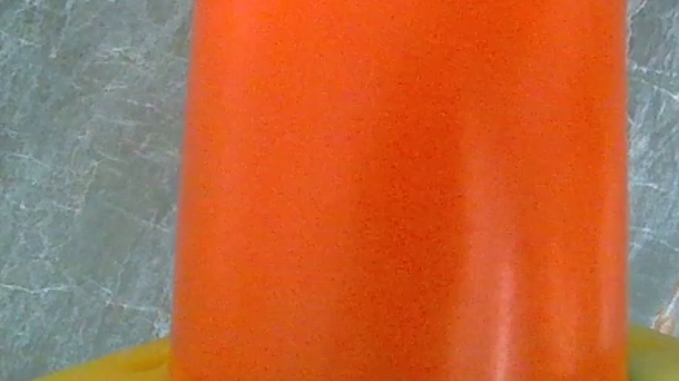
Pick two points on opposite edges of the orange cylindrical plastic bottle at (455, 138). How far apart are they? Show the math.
Real size: about 4.8 cm
Opposite edges: (185, 138), (625, 138)
Apparent size = 625 - 185 = 440 px
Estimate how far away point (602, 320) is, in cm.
6.2
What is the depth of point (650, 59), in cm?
13.9
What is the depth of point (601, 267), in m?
0.062
